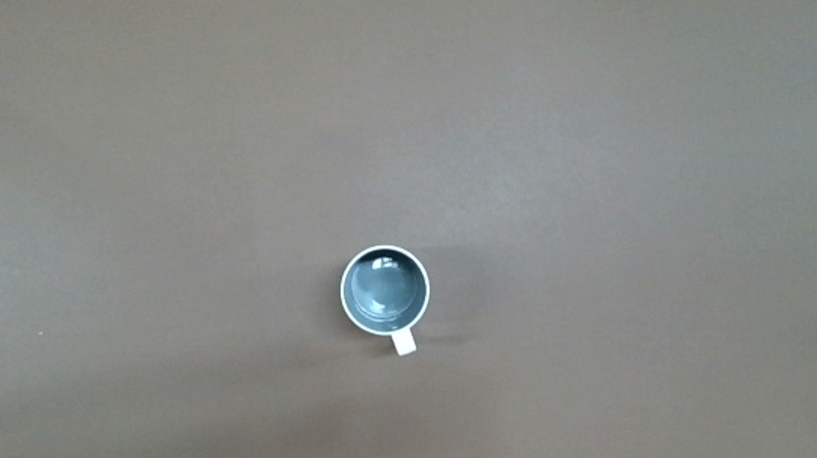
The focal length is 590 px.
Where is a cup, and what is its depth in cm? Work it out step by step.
Position in the image: (385, 285)
Endpoints: (373, 333), (396, 247)
Apparent size = √((396 - 373)² + (333 - 247)²) = 89 px
True size ≈ 9.0 cm
Depth = focal length · true size / apparent size = 590 · 9.0 / 89 = 59.7 cm
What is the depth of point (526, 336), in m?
0.64
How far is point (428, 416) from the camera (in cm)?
64.4
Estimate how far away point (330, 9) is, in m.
0.60
